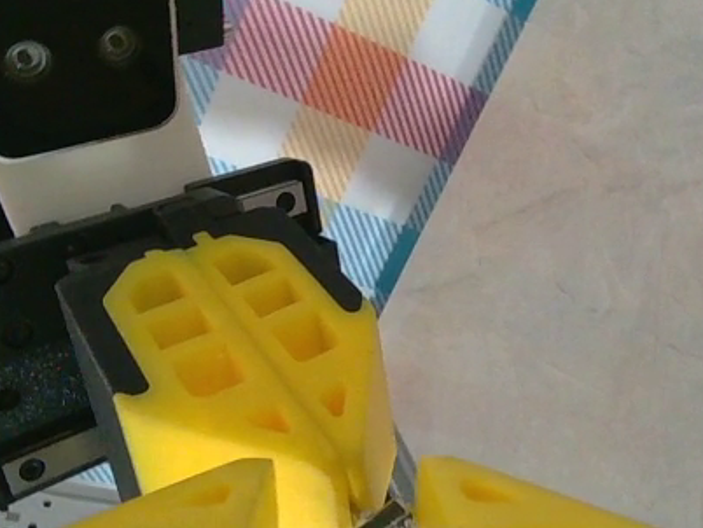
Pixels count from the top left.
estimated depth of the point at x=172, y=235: 0.152 m
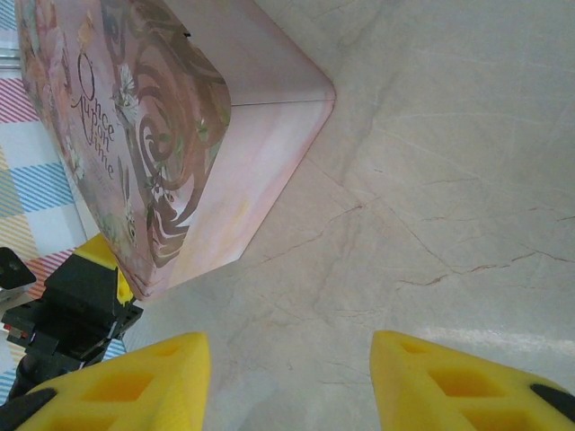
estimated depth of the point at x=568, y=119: 0.121 m
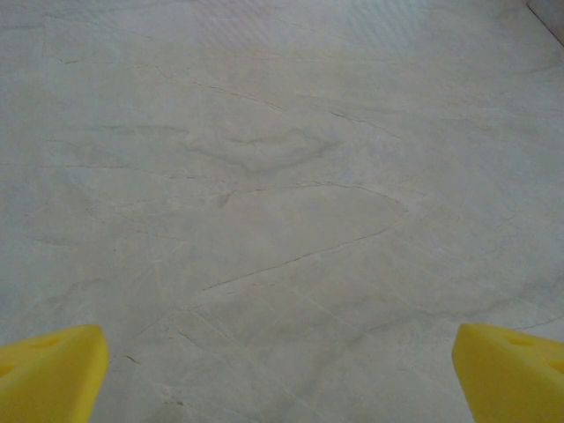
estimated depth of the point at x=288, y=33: 0.296 m
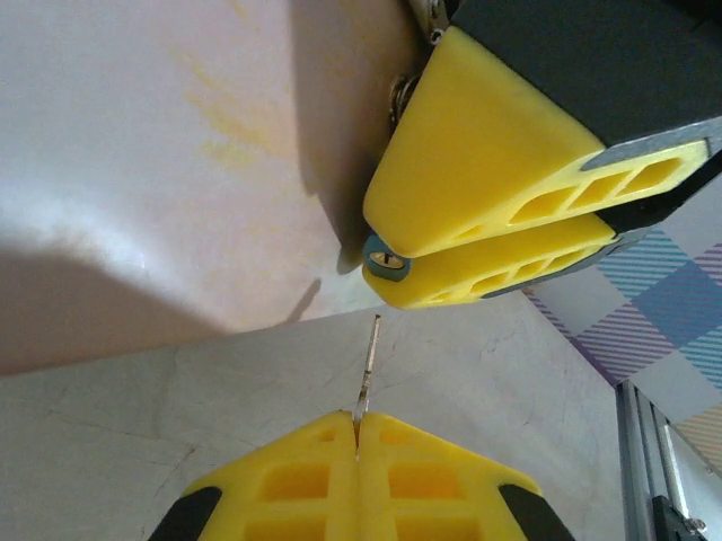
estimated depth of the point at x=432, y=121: 0.084 m
